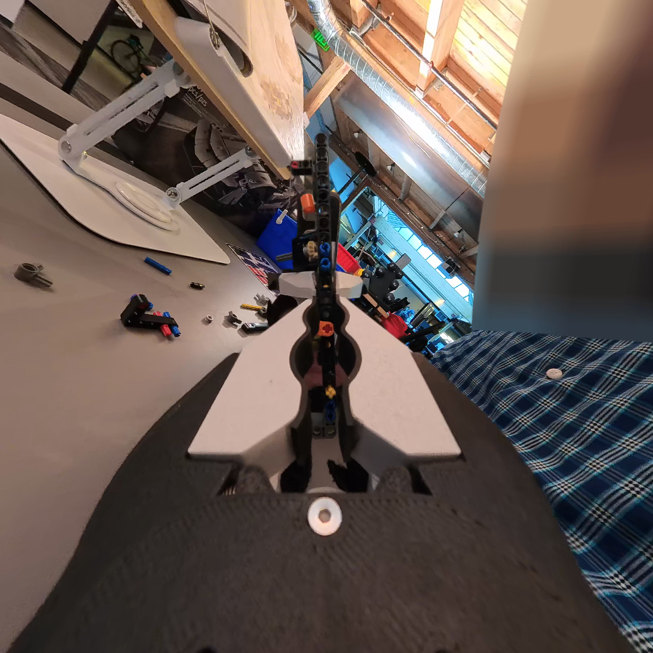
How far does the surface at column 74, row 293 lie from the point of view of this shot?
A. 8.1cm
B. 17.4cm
B

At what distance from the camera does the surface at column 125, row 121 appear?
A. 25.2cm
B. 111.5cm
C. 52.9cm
A

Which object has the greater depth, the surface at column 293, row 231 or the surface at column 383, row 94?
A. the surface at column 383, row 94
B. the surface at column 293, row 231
A

